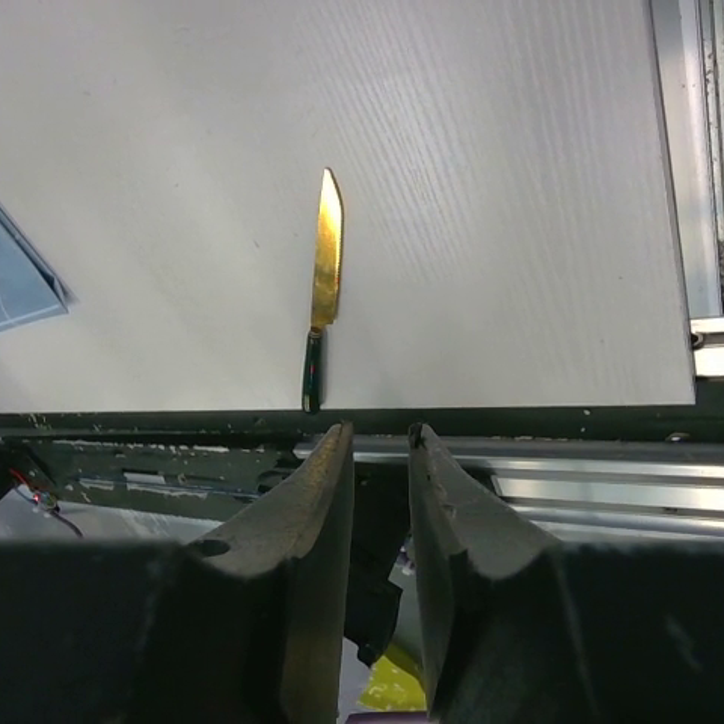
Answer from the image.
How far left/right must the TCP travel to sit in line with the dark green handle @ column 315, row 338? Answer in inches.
1.8 left

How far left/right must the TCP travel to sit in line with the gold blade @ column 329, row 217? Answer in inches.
1.2 left

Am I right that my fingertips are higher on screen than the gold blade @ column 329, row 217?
no

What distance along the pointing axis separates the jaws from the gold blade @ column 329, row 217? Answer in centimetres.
19.4

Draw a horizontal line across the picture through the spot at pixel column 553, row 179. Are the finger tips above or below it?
below

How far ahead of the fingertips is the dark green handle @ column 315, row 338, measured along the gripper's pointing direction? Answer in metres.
0.181

